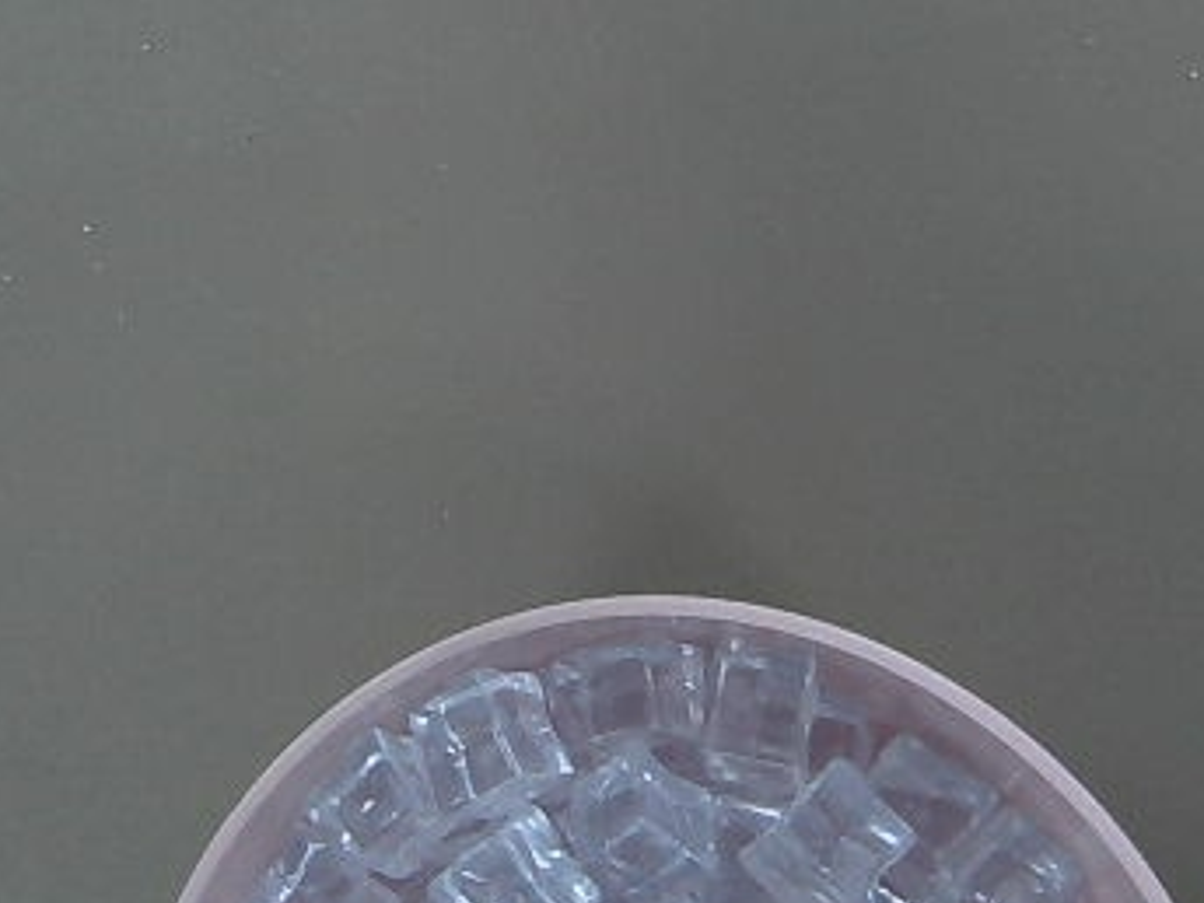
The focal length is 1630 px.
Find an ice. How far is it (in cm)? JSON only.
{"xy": [841, 838], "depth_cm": 31.5}
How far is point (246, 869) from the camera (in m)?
0.309
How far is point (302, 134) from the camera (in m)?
0.411
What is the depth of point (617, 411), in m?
0.392
